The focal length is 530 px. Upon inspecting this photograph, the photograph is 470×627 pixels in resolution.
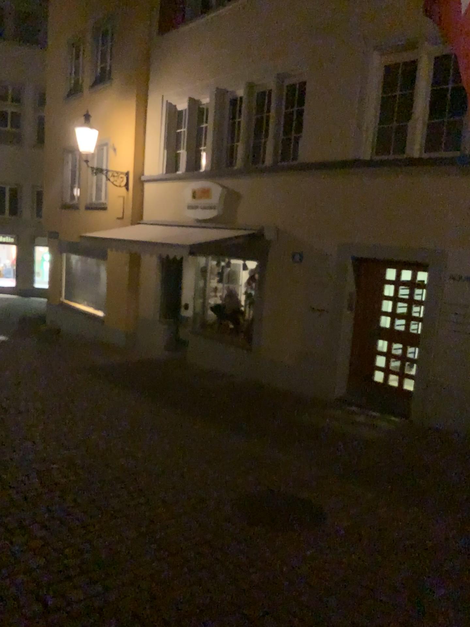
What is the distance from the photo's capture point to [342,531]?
3.69 metres

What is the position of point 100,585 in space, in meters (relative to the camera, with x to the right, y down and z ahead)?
(-0.72, 1.50, 2.83)

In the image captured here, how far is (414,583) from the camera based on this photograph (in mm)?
3119

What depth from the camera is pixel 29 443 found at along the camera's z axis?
196 inches

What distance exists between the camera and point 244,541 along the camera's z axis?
3.44 metres

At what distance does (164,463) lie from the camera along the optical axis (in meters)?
4.75

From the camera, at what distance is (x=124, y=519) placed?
3.61 meters

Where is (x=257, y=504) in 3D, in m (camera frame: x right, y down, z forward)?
(0.18, 1.52, 4.03)

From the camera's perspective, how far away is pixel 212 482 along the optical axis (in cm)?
439

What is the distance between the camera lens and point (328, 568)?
319 centimetres

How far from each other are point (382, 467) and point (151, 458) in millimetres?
2173

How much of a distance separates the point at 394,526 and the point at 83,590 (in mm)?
2232

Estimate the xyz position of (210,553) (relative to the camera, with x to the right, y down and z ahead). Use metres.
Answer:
(-0.15, 1.53, 3.25)

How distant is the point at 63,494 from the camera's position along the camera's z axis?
12.9 ft
